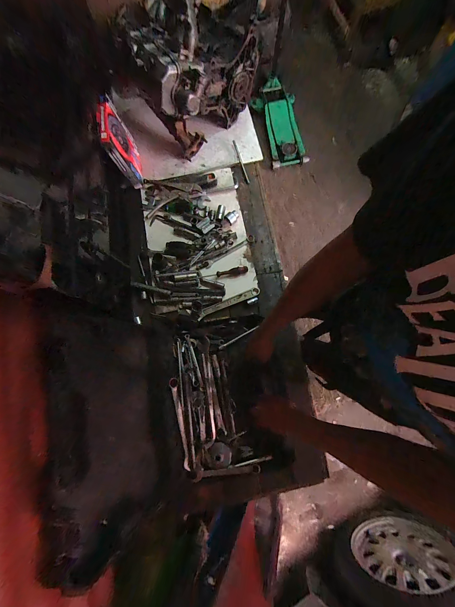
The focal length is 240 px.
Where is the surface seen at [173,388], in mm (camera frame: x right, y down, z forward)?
(-157, 246, 687)

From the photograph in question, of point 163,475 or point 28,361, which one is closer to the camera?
point 28,361

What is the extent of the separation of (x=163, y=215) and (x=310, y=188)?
1231 millimetres

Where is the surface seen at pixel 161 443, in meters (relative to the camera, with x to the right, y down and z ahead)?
(-0.177, 0.379, 0.639)

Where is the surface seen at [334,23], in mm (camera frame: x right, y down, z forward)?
(700, -1824, 1538)

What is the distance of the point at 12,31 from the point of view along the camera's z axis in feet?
1.80

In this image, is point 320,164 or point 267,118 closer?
point 320,164

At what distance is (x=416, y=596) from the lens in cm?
85.6

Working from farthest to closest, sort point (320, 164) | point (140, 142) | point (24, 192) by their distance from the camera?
point (320, 164) → point (140, 142) → point (24, 192)

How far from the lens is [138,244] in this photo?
2.776 ft

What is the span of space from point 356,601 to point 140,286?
139.6 cm

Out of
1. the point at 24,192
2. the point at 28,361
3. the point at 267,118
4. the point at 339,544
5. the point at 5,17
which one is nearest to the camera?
the point at 28,361

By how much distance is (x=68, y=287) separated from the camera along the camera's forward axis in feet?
2.24

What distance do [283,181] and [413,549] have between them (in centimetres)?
205.5

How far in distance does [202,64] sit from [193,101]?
0.10 metres

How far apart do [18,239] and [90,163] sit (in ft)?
1.80

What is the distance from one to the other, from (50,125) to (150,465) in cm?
101.5

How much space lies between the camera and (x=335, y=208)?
1626 millimetres

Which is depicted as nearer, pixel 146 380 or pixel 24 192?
pixel 146 380

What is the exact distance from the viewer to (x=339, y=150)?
161.7cm

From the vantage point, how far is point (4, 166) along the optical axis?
720 mm

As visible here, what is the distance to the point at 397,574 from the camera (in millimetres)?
937

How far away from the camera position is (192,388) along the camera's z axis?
0.71 metres
